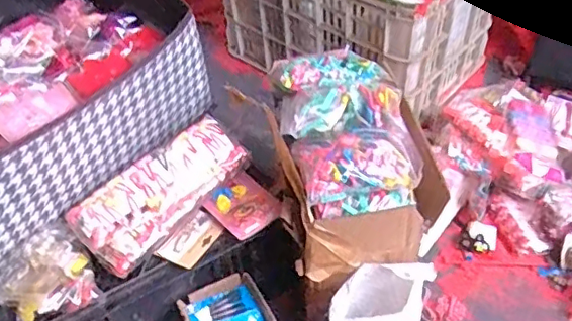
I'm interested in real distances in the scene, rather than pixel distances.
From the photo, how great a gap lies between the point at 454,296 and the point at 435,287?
3.1 cm

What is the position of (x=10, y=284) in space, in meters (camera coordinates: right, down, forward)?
(-0.309, 0.139, 0.647)

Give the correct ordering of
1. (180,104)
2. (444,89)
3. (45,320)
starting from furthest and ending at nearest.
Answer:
(444,89) → (180,104) → (45,320)

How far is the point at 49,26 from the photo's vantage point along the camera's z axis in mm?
845

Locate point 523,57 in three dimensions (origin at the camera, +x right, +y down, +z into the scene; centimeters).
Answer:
(52.2, -22.7, 126.6)

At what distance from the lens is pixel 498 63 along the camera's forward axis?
4.179 ft

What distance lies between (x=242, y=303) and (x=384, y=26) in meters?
0.516

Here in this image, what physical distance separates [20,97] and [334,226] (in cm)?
40.4

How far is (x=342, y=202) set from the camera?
690 millimetres

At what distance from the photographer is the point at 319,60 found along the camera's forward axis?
2.512 feet

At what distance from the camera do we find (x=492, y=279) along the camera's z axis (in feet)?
2.970

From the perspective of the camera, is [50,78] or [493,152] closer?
[50,78]

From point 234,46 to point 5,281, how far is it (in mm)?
792

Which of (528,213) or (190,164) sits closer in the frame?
(190,164)

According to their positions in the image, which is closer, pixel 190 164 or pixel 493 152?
pixel 190 164

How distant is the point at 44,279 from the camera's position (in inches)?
25.70

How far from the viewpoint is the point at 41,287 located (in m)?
0.646

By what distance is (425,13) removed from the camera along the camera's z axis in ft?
3.053

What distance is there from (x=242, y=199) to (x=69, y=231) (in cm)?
21.9

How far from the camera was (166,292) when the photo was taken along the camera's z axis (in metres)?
0.775

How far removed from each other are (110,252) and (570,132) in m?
0.782

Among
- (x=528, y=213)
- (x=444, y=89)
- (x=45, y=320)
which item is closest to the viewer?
(x=45, y=320)

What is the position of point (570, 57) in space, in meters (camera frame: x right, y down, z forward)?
(0.573, -0.209, 1.163)
